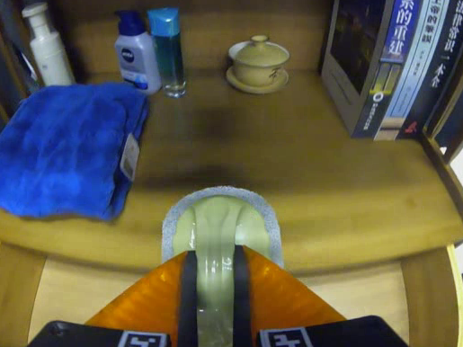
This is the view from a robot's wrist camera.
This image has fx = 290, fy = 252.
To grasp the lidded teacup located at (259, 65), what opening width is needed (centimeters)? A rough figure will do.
About 8 cm across.
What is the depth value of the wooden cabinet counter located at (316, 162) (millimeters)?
About 319 mm from the camera.
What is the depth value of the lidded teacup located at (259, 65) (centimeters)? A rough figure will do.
About 37 cm.
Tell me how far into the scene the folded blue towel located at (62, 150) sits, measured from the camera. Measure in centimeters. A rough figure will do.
Looks like 27 cm.
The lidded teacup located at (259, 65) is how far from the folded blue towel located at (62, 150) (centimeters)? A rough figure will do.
I get 27 cm.
